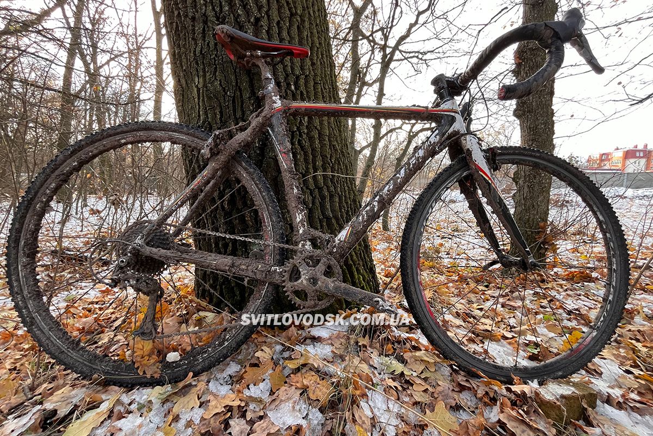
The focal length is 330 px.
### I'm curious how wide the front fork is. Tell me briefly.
Somewhere near 98 mm.

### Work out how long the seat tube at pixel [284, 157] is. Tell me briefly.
I'd say 513 mm.

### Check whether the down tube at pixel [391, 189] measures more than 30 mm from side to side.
Yes.

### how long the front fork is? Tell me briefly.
My estimate is 448 mm.

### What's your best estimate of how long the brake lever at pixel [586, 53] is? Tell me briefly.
My estimate is 126 mm.

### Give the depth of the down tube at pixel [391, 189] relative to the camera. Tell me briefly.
Estimated at 897 mm.

